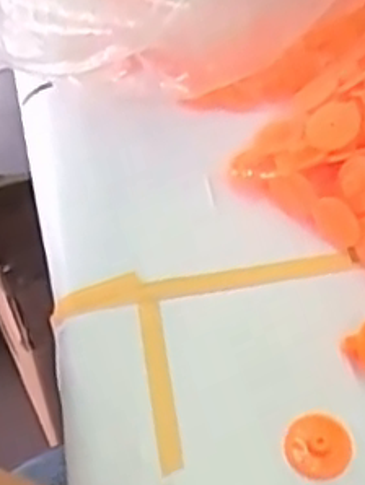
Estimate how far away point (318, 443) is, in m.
0.320
